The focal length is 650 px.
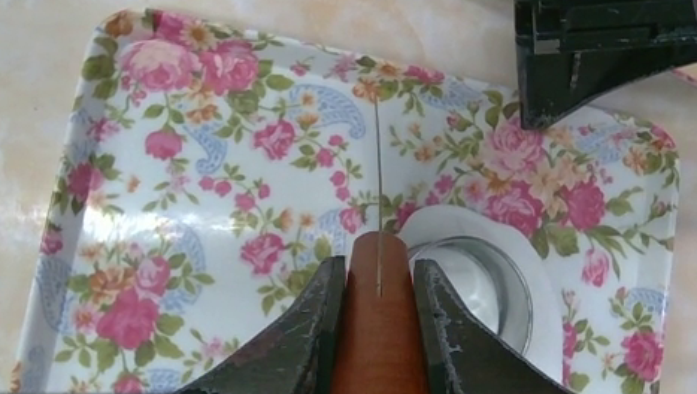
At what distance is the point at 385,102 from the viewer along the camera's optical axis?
320 millimetres

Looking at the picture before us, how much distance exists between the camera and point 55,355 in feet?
0.94

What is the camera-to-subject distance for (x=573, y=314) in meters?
0.33

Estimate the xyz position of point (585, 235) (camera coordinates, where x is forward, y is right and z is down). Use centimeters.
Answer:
(33.2, 12.6, 2.0)

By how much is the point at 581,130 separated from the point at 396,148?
0.338ft

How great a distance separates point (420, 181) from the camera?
31.9 cm

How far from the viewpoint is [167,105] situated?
0.30 m

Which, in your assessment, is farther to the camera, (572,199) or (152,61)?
(572,199)

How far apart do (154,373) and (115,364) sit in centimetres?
1.7

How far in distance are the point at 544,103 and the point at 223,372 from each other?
245 millimetres

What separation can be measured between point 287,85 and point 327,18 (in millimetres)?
41

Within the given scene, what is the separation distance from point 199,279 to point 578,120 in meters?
0.21

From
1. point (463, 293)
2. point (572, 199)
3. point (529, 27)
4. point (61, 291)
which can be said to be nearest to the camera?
point (529, 27)

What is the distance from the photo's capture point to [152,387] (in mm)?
292

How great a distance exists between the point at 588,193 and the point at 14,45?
0.29 metres

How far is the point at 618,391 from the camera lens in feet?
1.08

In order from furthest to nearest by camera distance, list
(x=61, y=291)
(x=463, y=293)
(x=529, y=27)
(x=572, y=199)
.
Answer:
1. (x=572, y=199)
2. (x=463, y=293)
3. (x=61, y=291)
4. (x=529, y=27)

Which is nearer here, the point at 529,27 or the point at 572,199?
the point at 529,27

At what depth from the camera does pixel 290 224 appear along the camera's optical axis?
1.006ft

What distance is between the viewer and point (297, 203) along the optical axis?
30.8 centimetres

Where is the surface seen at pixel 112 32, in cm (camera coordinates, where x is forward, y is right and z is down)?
(29.1, -10.3, -7.3)

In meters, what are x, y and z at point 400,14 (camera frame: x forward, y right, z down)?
(0.327, 0.027, -0.093)
